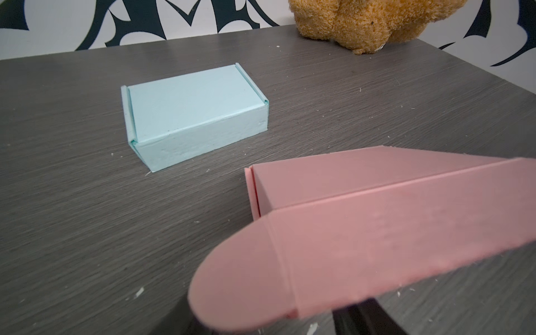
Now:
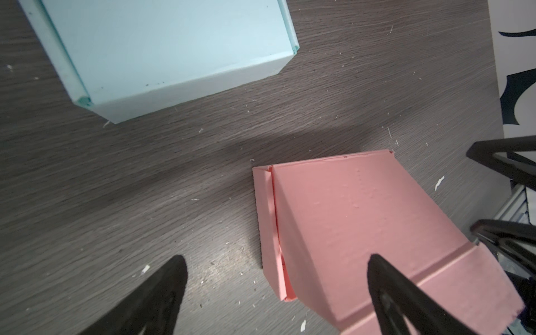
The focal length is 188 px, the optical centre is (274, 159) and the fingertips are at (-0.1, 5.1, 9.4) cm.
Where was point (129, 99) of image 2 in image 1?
[157, 141]
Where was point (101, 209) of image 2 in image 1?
[125, 230]
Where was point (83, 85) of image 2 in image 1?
[135, 134]
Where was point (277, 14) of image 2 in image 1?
[248, 86]
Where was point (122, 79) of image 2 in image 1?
[156, 130]
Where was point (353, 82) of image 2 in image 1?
[337, 123]
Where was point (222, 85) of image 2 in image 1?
[222, 138]
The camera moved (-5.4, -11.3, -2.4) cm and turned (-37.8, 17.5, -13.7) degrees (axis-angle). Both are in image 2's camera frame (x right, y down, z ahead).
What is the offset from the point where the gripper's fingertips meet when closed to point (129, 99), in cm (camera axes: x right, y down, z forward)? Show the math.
In image 1: (157, 141)
Lens distortion: small
Corrected for the turn = (157, 141) rotated by (37.8, -17.5, 13.7) degrees = (-22, -149)
Shift in y = -149 - 99 = -248 px
Pixels from centre = -149 - 159 = -308 px
Depth = (focal length × move down - pixels from centre × move ahead) / shift = (188 × (-11.3) - (-308) × (-2.4)) / (-248) = (-2124.4 - 739.2) / (-248) = -2863.6 / (-248) = 11.5 cm
Right of the camera ≈ -8.9 cm
Down from the camera ≈ -3.5 cm
Offset = (right, down, depth) - fingertips = (-8.9, -3.5, 11.5) - (-0.1, 5.1, 9.4) = (-8.8, -8.6, 2.1) cm
Between the fingers? no
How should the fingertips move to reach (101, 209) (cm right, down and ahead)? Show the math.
In image 1: (125, 230)
Lens distortion: small
Corrected for the turn = (125, 230) rotated by (37.8, -17.5, 13.7) degrees = (-17, 38)
Shift in y = 38 - 209 = -171 px
Pixels from centre = 38 - 159 = -121 px
Depth = (focal length × move down - pixels from centre × move ahead) / shift = (188 × (-11.3) - (-121) × (-2.4)) / (-171) = (-2124.4 - 290.4) / (-171) = -2414.8 / (-171) = 14.1 cm
Right of the camera ≈ -13.1 cm
Down from the camera ≈ 3.5 cm
Offset = (right, down, depth) - fingertips = (-13.1, 3.5, 14.1) - (-0.1, 5.1, 9.4) = (-13.0, -1.6, 4.7) cm
Between the fingers? no
